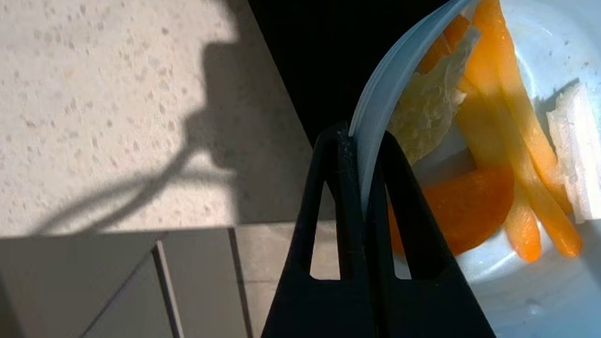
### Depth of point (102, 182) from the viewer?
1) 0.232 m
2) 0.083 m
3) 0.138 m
1

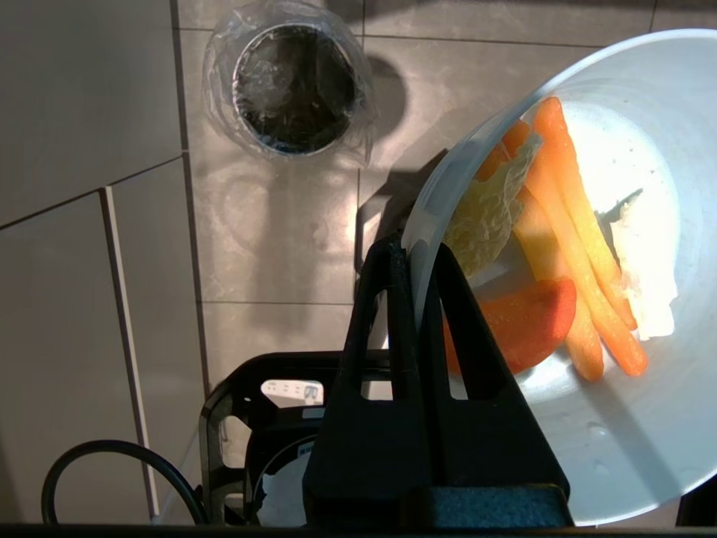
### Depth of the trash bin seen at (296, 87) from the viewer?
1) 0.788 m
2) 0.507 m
1

